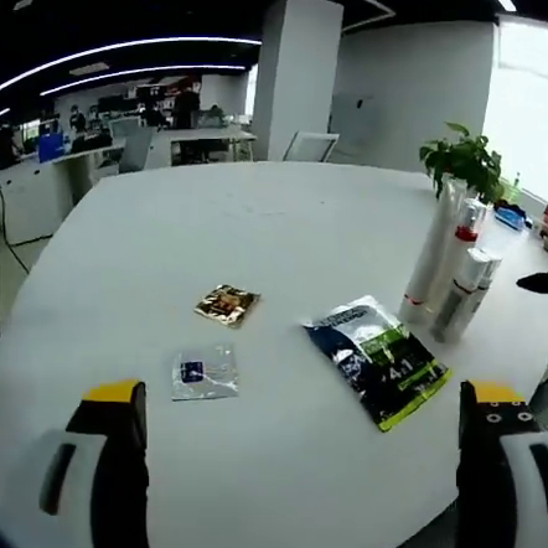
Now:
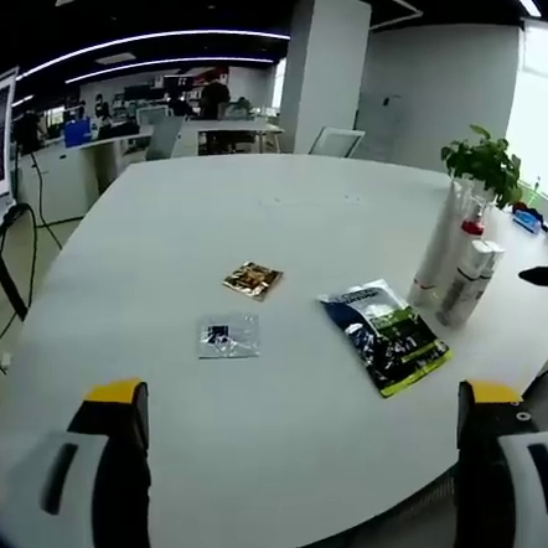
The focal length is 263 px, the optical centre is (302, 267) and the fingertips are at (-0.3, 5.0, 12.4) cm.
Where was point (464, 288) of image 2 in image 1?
[461, 301]
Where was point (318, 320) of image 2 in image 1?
[301, 348]
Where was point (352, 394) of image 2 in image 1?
[346, 428]
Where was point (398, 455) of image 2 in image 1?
[401, 491]
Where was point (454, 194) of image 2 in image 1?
[448, 199]
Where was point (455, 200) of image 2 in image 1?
[449, 206]
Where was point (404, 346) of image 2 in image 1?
[400, 371]
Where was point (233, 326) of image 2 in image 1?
[208, 362]
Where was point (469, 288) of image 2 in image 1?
[466, 301]
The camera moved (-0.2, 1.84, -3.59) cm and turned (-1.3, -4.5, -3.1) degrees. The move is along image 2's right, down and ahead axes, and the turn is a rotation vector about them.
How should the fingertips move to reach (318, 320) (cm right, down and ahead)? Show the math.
Same point in image 1: (301, 348)
Lens distortion: too large to triangulate
Estimated depth ≈ 31.3 cm
Right of the camera = (x - centre x) * depth / focal length = (318 - 302) * 31.3 / 263 = 1.9 cm
Down from the camera = (y - centre y) * depth / focal length = (320 - 267) * 31.3 / 263 = 6.3 cm
From the fingertips = (right, down, depth) - fingertips = (1.9, 6.3, 31.3) - (-0.3, 5.0, 12.4) = (2.2, 1.3, 18.9) cm
Would the fingertips close on that exact spot? no
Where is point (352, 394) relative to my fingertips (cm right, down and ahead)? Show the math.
Same point in image 1: (346, 428)
Lens distortion: too large to triangulate
Estimated depth ≈ 23.3 cm
Right of the camera ≈ 4.9 cm
Down from the camera ≈ 12.5 cm
From the fingertips = (right, down, depth) - fingertips = (4.9, 12.5, 23.3) - (-0.3, 5.0, 12.4) = (5.2, 7.5, 10.9) cm
Would the fingertips close on that exact spot? no
